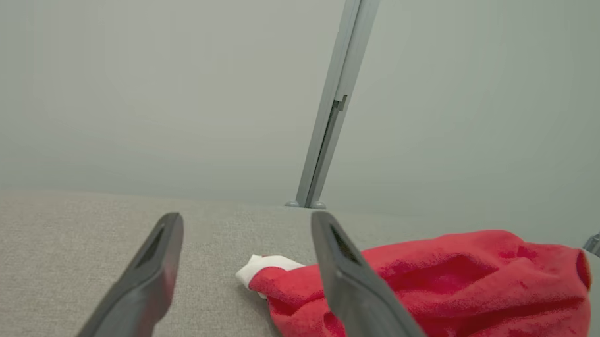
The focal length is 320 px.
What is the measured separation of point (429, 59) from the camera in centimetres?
74.5

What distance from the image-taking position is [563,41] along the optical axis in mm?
821

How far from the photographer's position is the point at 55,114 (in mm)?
546

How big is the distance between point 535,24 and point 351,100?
17.24 inches

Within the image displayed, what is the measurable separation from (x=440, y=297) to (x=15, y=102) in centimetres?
70.5

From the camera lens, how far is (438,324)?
219 millimetres

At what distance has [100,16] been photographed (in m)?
0.521

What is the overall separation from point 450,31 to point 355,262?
2.551 feet

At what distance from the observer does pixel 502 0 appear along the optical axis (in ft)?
2.431

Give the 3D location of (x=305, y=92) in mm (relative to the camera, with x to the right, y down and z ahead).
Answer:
(9, -155, 686)

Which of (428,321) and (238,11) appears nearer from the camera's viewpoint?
(428,321)

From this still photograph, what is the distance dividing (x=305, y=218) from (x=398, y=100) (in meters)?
0.442

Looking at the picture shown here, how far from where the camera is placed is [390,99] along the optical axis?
754 mm

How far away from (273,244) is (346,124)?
454mm

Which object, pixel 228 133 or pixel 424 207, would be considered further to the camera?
pixel 424 207

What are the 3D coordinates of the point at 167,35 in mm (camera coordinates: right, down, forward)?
(-235, -238, 567)

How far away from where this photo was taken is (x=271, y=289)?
9.04 inches

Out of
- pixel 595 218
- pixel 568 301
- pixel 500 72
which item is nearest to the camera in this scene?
pixel 568 301

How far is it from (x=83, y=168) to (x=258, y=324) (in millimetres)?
553

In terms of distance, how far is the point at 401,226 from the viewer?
496mm

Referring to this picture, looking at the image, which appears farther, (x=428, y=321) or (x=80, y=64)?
(x=80, y=64)

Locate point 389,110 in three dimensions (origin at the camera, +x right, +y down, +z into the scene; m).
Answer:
(0.195, -0.127, 0.764)

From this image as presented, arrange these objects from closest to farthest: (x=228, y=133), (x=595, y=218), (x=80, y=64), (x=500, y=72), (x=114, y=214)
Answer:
(x=114, y=214), (x=80, y=64), (x=228, y=133), (x=500, y=72), (x=595, y=218)
